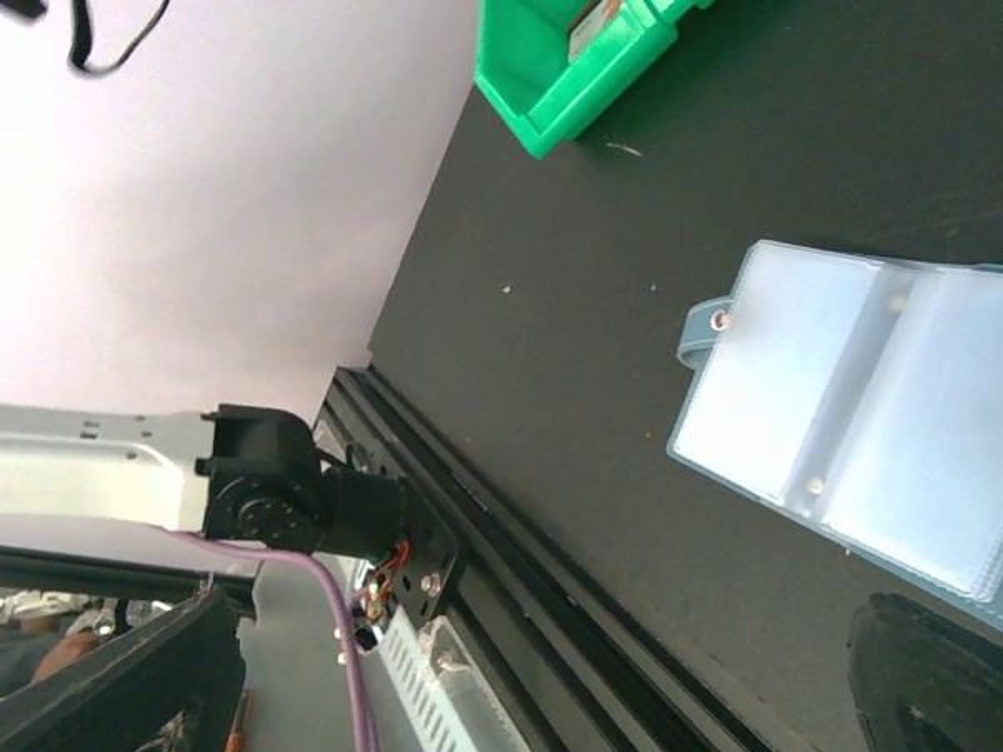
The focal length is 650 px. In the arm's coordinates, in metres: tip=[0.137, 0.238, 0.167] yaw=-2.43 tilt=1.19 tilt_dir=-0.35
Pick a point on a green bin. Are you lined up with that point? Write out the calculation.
Green bin: at (568, 90)
Spot straight below the gripper: (986, 686)
Error right in the image ≈ -0.120 m
Error up in the image ≈ 0.351 m
Image right, in the arm's axes = (cos(yaw), sin(yaw)) = (cos(-2.43), sin(-2.43)) = (-0.757, -0.653)
Image up, in the arm's axes = (-sin(yaw), cos(yaw)) = (0.653, -0.757)
Move = error right * image right + error up * image up = -0.120 * (-0.757, -0.653) + 0.351 * (0.653, -0.757) = (0.320, -0.187) m
New position = tip + move = (0.137, 0.238) + (0.320, -0.187) = (0.457, 0.051) m
Distance to move = sqrt(0.320^2 + (-0.187)^2) = 0.371 m
Lined up (within 0.02 m)? 0.371 >= 0.02, so no
